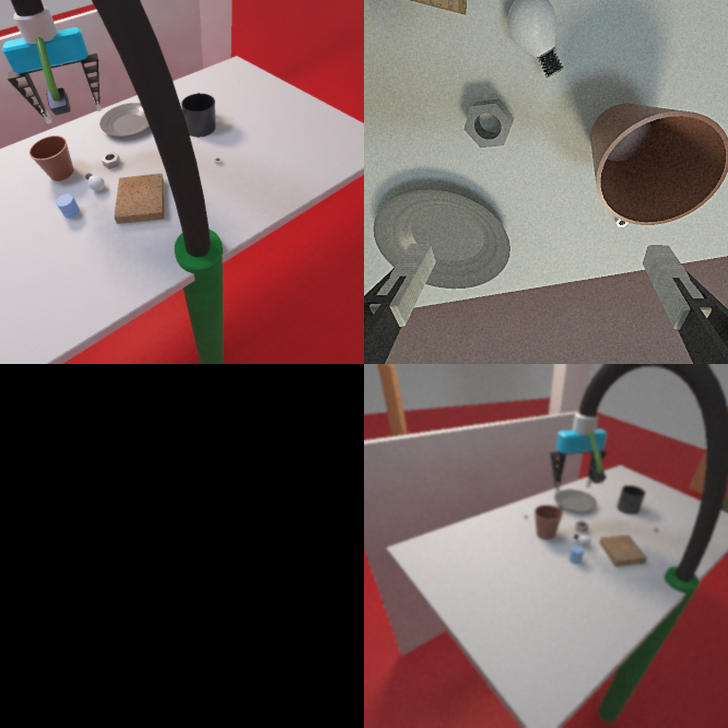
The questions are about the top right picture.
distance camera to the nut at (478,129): 21cm
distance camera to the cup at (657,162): 21cm
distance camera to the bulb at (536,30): 15cm
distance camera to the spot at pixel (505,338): 55cm
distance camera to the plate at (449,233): 28cm
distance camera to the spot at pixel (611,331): 51cm
